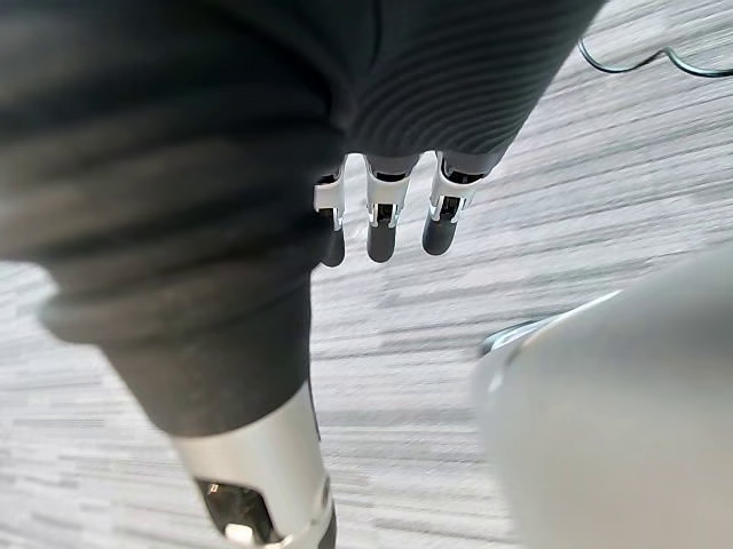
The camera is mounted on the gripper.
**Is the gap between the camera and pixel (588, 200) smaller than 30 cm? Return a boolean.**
False

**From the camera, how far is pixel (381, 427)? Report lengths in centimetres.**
Approximately 67.0 cm

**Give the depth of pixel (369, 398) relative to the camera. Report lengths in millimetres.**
Approximately 683 mm

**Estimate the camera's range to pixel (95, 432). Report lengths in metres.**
Approximately 1.104 m

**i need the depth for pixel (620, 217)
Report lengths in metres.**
Approximately 0.512 m

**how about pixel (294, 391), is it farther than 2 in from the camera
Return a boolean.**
True

